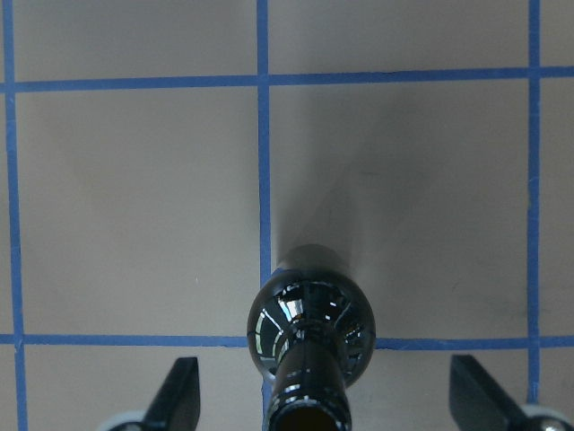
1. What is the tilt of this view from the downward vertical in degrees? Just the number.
4
